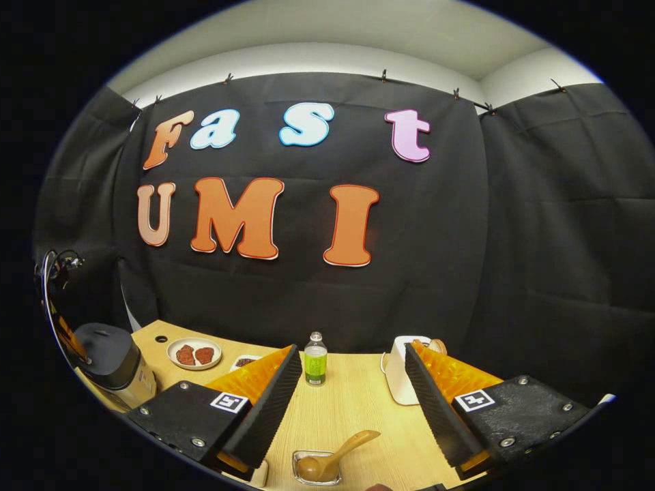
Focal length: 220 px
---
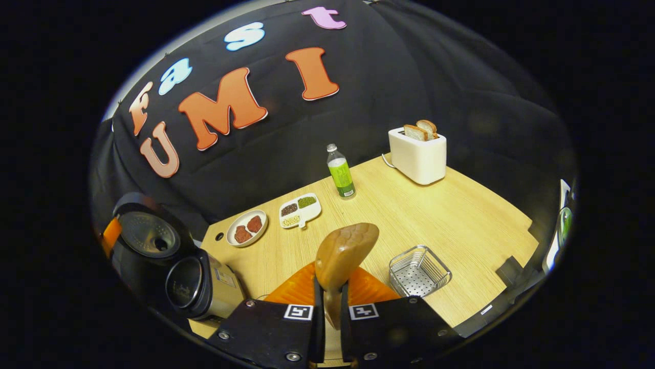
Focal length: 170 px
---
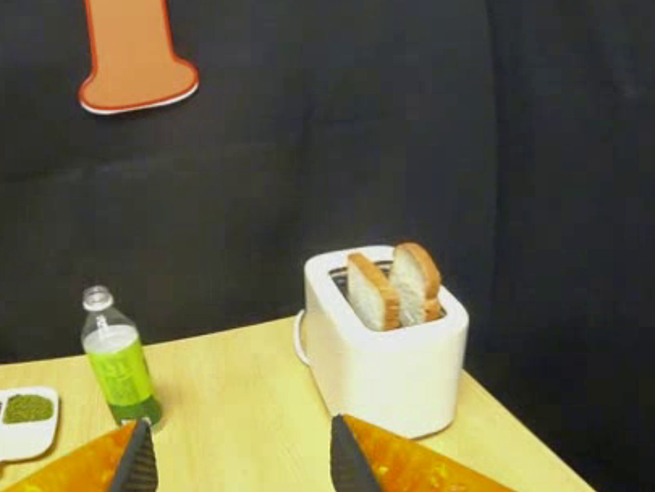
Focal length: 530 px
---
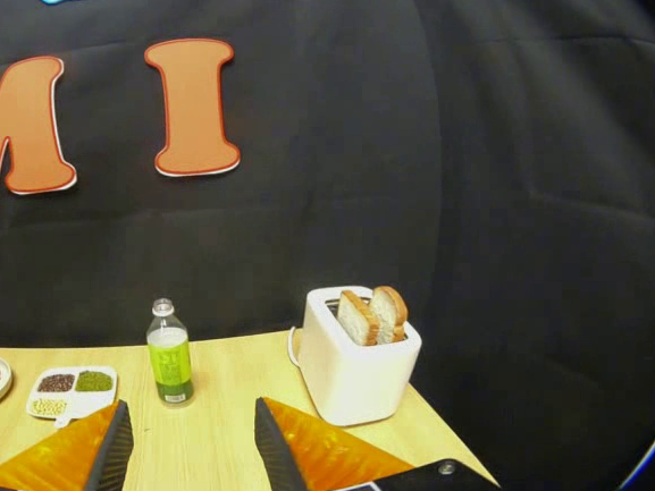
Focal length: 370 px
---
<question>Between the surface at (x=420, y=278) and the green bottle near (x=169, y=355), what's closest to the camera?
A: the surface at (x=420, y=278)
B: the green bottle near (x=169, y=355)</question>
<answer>B: the green bottle near (x=169, y=355)</answer>
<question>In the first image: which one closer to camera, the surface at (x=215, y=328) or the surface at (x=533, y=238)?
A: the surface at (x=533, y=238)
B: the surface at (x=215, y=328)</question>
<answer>A: the surface at (x=533, y=238)</answer>
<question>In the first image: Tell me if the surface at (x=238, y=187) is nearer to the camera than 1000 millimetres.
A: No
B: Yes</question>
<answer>B: Yes</answer>
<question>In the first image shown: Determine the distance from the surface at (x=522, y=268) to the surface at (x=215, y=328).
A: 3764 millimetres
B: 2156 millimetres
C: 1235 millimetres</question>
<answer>C: 1235 millimetres</answer>
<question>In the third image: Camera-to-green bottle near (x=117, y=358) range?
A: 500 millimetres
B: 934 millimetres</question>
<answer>A: 500 millimetres</answer>
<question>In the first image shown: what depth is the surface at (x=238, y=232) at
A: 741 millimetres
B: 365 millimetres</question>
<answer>A: 741 millimetres</answer>
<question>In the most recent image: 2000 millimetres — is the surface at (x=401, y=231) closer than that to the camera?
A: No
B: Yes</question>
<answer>B: Yes</answer>
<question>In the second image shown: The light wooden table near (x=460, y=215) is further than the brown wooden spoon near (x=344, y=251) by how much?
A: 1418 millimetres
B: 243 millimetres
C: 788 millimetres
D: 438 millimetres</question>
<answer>B: 243 millimetres</answer>
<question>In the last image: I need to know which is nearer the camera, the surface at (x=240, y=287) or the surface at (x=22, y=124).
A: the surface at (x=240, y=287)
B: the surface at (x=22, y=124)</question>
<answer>B: the surface at (x=22, y=124)</answer>
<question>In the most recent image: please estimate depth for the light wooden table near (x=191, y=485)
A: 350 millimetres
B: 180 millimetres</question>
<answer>A: 350 millimetres</answer>
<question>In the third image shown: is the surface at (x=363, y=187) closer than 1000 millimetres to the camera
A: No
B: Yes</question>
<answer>B: Yes</answer>
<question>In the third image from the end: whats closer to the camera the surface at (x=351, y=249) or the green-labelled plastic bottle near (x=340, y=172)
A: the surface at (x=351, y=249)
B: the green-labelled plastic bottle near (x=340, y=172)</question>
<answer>A: the surface at (x=351, y=249)</answer>
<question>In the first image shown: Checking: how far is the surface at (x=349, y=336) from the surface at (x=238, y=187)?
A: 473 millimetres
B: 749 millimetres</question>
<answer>B: 749 millimetres</answer>
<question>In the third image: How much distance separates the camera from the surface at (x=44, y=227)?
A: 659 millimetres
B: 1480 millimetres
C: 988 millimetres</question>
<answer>A: 659 millimetres</answer>
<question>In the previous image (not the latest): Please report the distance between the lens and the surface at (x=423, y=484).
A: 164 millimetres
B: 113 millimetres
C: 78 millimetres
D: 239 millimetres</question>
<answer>B: 113 millimetres</answer>
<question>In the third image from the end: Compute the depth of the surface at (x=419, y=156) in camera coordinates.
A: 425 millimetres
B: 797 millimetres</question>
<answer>A: 425 millimetres</answer>
